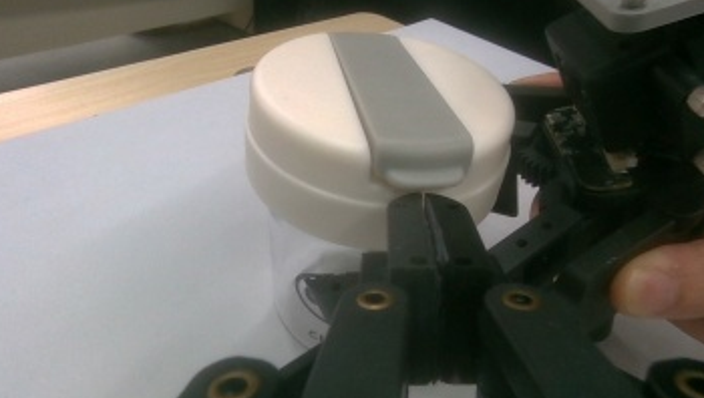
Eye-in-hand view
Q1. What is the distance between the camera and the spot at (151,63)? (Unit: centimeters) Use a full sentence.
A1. The range from the camera to the spot at (151,63) is 41.7 cm.

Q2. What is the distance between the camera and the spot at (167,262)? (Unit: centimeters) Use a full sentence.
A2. The range from the camera to the spot at (167,262) is 21.9 cm.

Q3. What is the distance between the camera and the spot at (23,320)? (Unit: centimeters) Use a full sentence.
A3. The range from the camera to the spot at (23,320) is 18.9 cm.

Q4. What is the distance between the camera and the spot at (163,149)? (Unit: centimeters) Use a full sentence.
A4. The range from the camera to the spot at (163,149) is 28.6 cm.

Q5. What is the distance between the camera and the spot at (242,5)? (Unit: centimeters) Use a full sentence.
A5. The range from the camera to the spot at (242,5) is 170.4 cm.

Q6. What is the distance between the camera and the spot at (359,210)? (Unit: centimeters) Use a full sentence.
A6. The range from the camera to the spot at (359,210) is 9.5 cm.

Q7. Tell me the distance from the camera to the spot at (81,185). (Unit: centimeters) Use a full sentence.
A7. The z-distance from the camera to the spot at (81,185) is 25.3 cm.

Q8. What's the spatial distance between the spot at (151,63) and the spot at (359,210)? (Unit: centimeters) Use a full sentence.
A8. The spot at (359,210) lies at a distance from the spot at (151,63) of about 39.3 cm.

